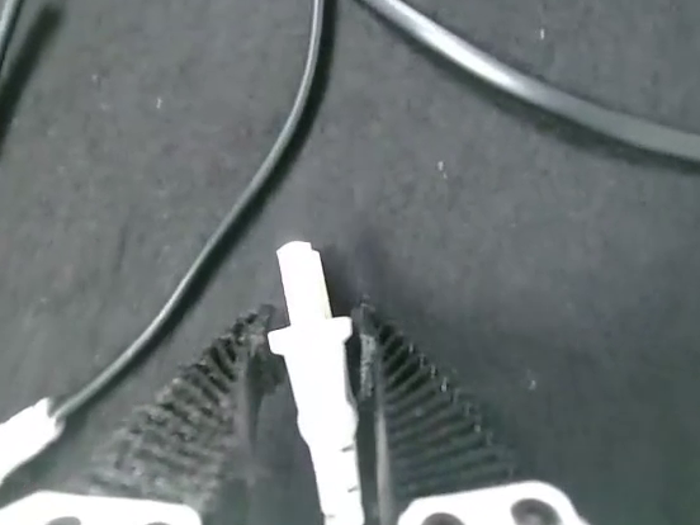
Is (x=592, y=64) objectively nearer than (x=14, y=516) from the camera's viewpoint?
No

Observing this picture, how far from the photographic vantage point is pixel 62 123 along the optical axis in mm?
129

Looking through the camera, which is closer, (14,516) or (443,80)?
(14,516)

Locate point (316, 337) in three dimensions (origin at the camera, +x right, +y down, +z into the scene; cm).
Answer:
(-0.6, 1.5, 11.1)

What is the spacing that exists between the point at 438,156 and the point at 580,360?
5.1 centimetres

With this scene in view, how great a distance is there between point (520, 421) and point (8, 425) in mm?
114

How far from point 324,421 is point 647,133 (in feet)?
0.279

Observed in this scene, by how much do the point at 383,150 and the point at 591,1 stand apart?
51mm

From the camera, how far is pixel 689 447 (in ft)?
0.386

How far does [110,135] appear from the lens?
128 mm

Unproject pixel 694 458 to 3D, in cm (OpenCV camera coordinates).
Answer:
(7.0, 4.0, 11.8)

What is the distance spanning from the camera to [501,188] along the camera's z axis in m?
0.119

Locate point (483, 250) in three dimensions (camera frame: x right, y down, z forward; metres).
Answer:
(0.028, -0.003, 0.120)

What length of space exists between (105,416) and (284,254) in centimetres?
5.6

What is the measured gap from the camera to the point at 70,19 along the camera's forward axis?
128mm

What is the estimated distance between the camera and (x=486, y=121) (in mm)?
119

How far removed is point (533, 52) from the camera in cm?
11.8

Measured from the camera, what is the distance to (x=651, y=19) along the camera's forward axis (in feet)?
0.376

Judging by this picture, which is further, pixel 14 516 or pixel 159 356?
pixel 159 356

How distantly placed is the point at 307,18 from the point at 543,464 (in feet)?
0.348

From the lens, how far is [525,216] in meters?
0.119
